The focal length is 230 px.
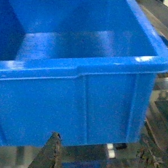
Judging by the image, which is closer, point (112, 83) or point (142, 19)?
point (112, 83)

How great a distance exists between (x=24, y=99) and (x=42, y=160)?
23.7 cm

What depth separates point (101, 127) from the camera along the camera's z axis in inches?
13.90

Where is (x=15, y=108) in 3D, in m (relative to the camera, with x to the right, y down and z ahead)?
(-0.095, 0.034, 0.317)

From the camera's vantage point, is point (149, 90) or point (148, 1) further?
point (148, 1)

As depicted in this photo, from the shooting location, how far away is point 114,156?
2.799 feet

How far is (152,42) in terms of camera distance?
31.4 centimetres

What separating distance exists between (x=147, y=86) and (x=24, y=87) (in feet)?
0.522

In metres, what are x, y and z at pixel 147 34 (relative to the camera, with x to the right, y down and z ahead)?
(0.092, -0.072, 0.337)

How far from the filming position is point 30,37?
72.5cm

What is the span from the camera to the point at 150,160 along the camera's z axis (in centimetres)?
8.3

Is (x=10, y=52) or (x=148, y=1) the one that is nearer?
(x=10, y=52)

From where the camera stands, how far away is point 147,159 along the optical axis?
0.289 feet

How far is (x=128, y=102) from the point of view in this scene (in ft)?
1.053

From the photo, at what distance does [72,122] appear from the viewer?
33.9 centimetres

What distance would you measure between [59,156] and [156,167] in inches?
1.68

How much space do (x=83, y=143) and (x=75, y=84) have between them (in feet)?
0.417
